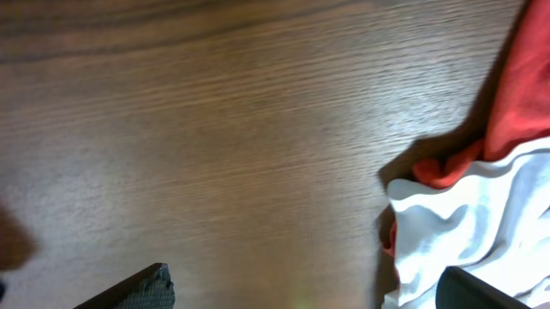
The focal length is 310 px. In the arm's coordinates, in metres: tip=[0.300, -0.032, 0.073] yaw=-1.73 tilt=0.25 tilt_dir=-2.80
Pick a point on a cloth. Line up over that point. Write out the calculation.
Cloth: at (519, 221)
Where the gripper would land: (285, 138)
Offset right in the picture ≈ 0.131 m
Offset up in the picture ≈ -0.047 m
Picture right, in the arm's axes = (cos(yaw), sin(yaw)) = (cos(-1.73), sin(-1.73)) = (-0.159, -0.987)
Picture up, in the arm's axes = (-sin(yaw), cos(yaw)) = (0.987, -0.159)
Move = offset right × picture right + offset up × picture up = 0.131 × (-0.159, -0.987) + (-0.047) × (0.987, -0.159) = (-0.067, -0.122) m
New position = tip + move = (0.300, -0.032) + (-0.067, -0.122) = (0.233, -0.154) m
Length of the move = √((-0.067)² + (-0.122)²) = 0.139 m
Already lined up (within 0.02 m)? 0.139 ≥ 0.02, so no
